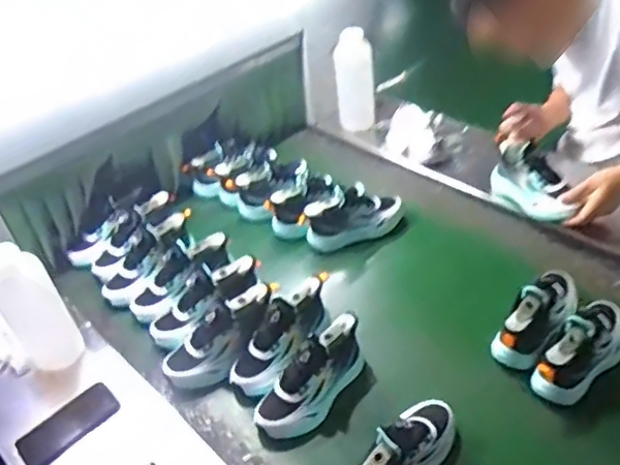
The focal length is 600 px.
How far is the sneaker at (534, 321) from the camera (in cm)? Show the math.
Opposite edges: (568, 274), (500, 364)
Actual size across the line of sight ≈ 18.8 cm
Size in the image = √((568 − 500)² + (364 − 274)²) = 113 px
Depth = focal length × actual size ÷ size in the image = 600 × 18.8 ÷ 113 = 99.8 cm
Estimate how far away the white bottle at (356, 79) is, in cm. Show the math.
Opposite edges: (349, 26), (358, 132)
Actual size across the line of sight ≈ 26.1 cm
Size in the image = √((358 − 349)² + (132 − 26)²) = 106 px
Depth = focal length × actual size ÷ size in the image = 600 × 26.1 ÷ 106 = 147.7 cm
